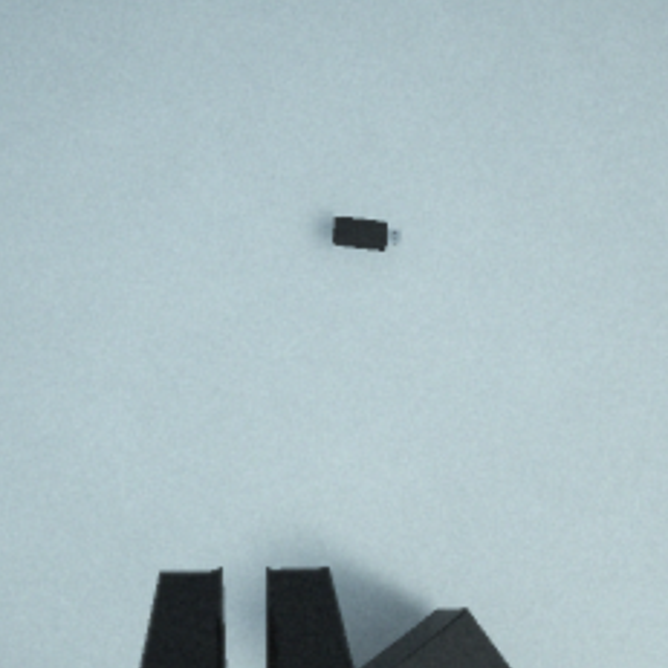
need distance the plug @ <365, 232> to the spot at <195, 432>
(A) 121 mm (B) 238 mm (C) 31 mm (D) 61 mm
A
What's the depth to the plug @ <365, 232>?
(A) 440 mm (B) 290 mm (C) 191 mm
B
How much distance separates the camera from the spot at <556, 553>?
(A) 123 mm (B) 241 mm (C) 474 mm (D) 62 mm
B
